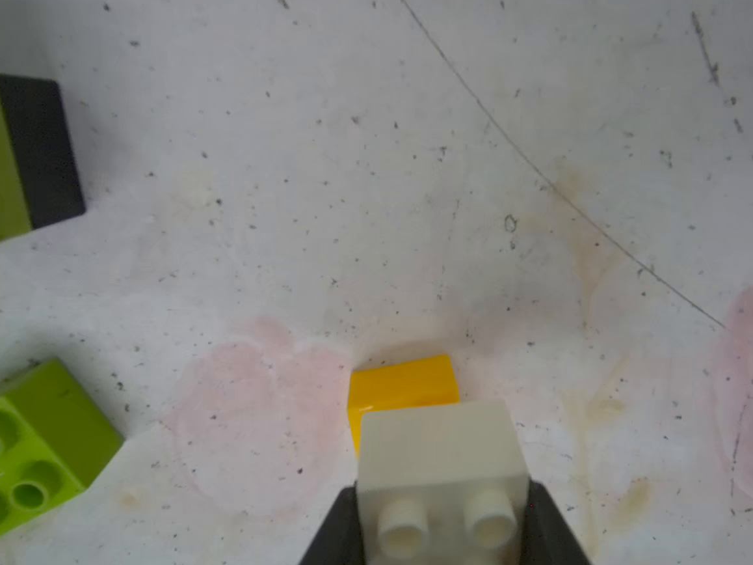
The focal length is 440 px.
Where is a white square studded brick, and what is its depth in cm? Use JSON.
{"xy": [444, 474], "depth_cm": 8.4}
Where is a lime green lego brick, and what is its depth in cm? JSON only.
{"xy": [23, 446], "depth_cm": 11.2}
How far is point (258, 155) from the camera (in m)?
0.119
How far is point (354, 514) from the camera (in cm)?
8.3
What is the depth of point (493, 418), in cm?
9.7
